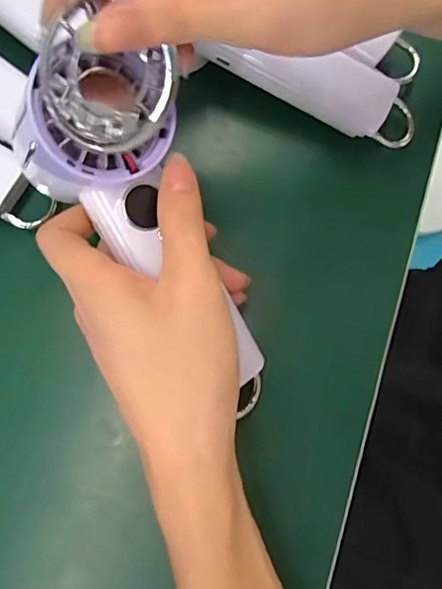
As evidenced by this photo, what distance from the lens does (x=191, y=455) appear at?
202 mm

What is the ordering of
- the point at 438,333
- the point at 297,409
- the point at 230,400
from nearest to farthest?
1. the point at 230,400
2. the point at 438,333
3. the point at 297,409

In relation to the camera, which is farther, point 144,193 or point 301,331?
point 301,331

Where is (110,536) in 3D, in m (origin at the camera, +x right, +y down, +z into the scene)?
(-0.059, 0.126, 0.269)

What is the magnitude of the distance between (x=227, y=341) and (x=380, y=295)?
29.3 centimetres

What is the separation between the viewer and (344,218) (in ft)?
1.461

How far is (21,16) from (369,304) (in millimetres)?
357

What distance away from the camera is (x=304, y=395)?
0.453m

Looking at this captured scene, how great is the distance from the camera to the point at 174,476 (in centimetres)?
20.1

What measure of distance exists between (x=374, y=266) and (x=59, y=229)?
12.24 inches

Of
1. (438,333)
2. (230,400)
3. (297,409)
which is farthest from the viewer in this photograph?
(297,409)

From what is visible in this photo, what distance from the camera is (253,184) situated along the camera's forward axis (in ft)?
1.442

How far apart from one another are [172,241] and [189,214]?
15 millimetres

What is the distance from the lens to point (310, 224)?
0.452 metres

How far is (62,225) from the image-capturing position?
0.234 metres

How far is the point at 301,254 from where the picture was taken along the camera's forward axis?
462mm

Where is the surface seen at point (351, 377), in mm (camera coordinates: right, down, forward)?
(113, 70, 459)

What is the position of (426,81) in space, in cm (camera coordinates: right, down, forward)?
(13.7, -14.5, 34.6)

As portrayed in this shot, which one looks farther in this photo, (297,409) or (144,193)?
(297,409)

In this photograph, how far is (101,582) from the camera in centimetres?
26.6

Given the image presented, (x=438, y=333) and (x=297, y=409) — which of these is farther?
(x=297, y=409)

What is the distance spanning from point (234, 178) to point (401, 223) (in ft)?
0.479

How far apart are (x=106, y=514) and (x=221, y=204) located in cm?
27.2
